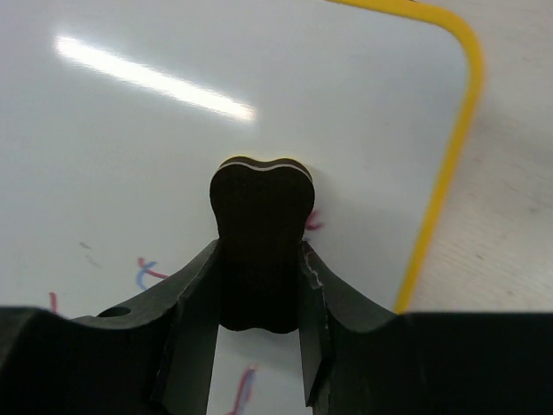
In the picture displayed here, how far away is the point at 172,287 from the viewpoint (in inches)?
3.72

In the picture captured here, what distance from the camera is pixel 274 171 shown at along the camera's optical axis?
0.443ft

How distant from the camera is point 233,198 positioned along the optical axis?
0.454 feet

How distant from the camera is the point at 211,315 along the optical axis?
11.7 cm

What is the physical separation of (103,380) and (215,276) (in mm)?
73

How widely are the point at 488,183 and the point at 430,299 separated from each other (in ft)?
0.250

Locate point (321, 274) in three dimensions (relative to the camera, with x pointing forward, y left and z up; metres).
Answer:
(0.107, -0.014, -0.021)

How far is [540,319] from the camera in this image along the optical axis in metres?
0.034

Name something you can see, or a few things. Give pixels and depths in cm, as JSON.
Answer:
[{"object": "eraser", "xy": [262, 224], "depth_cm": 14.1}]

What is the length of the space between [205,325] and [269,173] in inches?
2.38

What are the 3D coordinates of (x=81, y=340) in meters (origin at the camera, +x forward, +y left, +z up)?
(0.043, 0.024, -0.017)

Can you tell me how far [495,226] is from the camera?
0.196 meters

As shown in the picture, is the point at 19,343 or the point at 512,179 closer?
the point at 19,343

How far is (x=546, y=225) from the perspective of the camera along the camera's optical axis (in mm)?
187

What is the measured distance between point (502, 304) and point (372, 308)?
149 mm

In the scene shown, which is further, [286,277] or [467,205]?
[467,205]

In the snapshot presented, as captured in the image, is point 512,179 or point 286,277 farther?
point 512,179

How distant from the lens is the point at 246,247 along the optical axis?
14.3 centimetres
